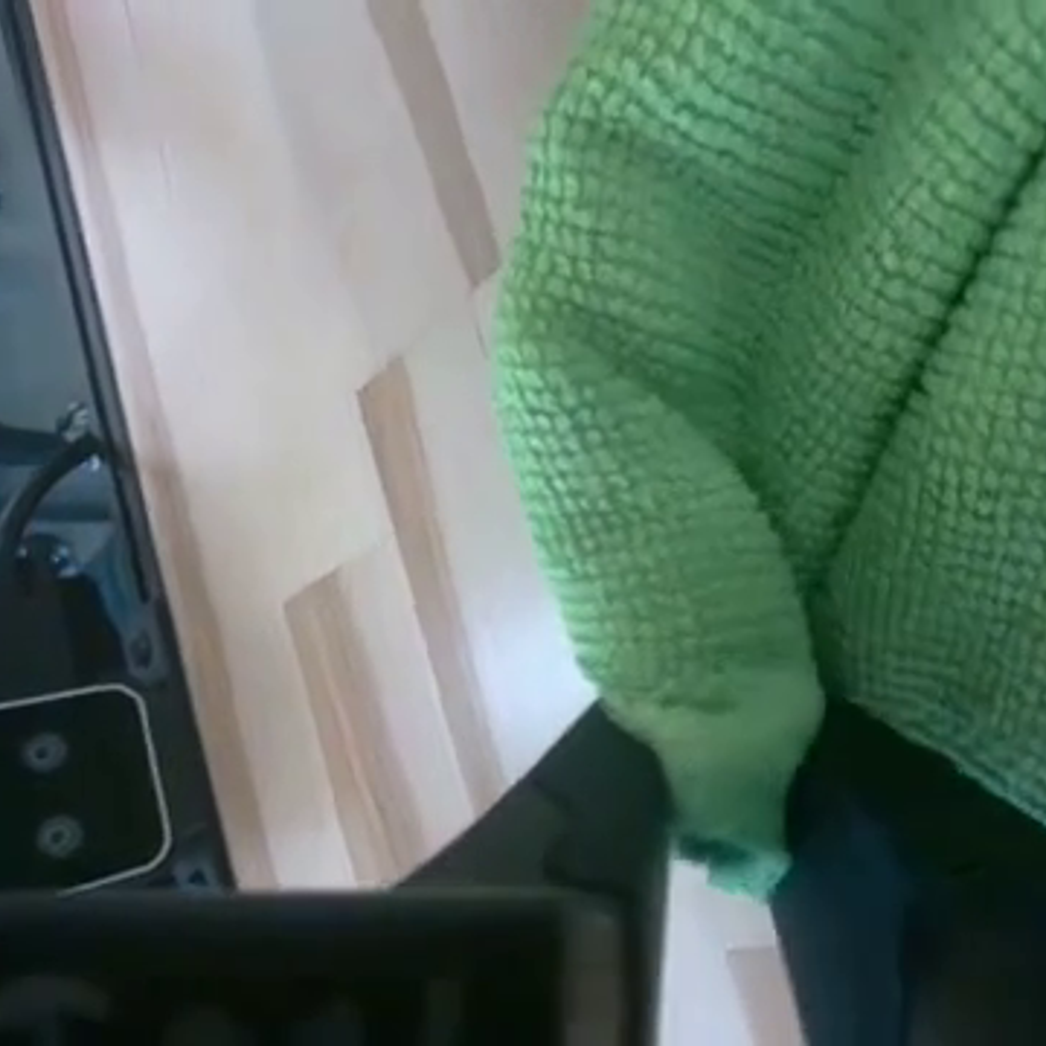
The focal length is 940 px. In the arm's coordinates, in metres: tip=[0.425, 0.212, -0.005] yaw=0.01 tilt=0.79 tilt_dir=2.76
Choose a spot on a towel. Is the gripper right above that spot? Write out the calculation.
Towel: at (698, 684)
Going straight down, the gripper lands at: (739, 673)
Offset right in the picture ≈ 0.011 m (measured in the arm's xy plane; from this camera angle, the point appears left of the landing spot)
Offset up in the picture ≈ 0.005 m
Picture right, in the arm's axes = (cos(yaw), sin(yaw)) = (cos(0.01), sin(0.01)) = (1.000, 0.010)
Picture up, in the arm's axes = (-sin(yaw), cos(yaw)) = (-0.010, 1.000)
Move = offset right × picture right + offset up × picture up = 0.011 × (1.000, 0.010) + 0.005 × (-0.010, 1.000) = (0.011, 0.005) m
Target = tip + move = (0.425, 0.212) + (0.011, 0.005) = (0.436, 0.217) m
Distance to move = √(0.011² + 0.005²) = 0.012 m
Lined up (within 0.02 m)? 0.012 < 0.02, so yes
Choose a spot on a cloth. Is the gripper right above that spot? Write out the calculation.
Cloth: at (736, 844)
Going straight down, the gripper lands at: (739, 673)
Offset right in the picture ≈ 0.016 m
Offset up in the picture ≈ -0.009 m
Picture right, in the arm's axes = (cos(yaw), sin(yaw)) = (cos(0.01), sin(0.01)) = (1.000, 0.010)
Picture up, in the arm's axes = (-sin(yaw), cos(yaw)) = (-0.010, 1.000)
Move = offset right × picture right + offset up × picture up = 0.016 × (1.000, 0.010) + (-0.009) × (-0.010, 1.000) = (0.016, -0.009) m
Target = tip + move = (0.425, 0.212) + (0.016, -0.009) = (0.441, 0.203) m
Distance to move = √(0.016² + (-0.009)²) = 0.018 m
Lined up (within 0.02 m)? 0.018 < 0.02, so yes
